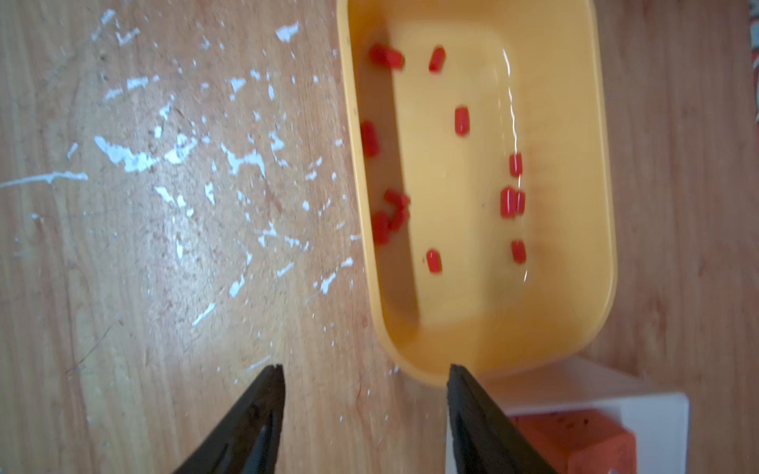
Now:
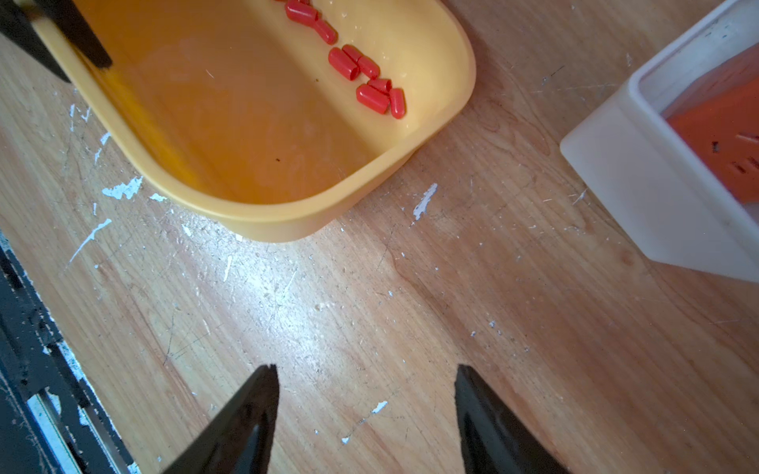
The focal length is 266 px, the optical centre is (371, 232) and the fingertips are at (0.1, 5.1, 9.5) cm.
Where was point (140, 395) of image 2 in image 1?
[13, 392]
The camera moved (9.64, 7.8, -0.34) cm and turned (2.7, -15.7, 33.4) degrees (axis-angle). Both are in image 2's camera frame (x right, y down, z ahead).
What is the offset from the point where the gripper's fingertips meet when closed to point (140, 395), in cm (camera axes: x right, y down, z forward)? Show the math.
Match in image 1: (13, 392)
Lens distortion: small
Corrected for the turn = (13, 392) rotated by (-2.7, 15.7, -33.4) degrees = (265, 496)
Shift in x = 265 − 140 = 125 px
Pixels from centre = 265 − 371 = -106 px
Depth = (focal length × move right − pixels from centre × move ahead) / shift = (266 × 9.64 − (-106) × (-0.34)) / 125 = (2564.24 − 36.04) / 125 = 2528.2 / 125 = 20.2 cm
Right of the camera ≈ -17.6 cm
Down from the camera ≈ 11.7 cm
From the fingertips = (right, down, depth) − fingertips = (-17.6, 11.7, 20.2) − (0.1, 5.1, 9.5) = (-17.7, 6.6, 10.7) cm
Between the fingers? no
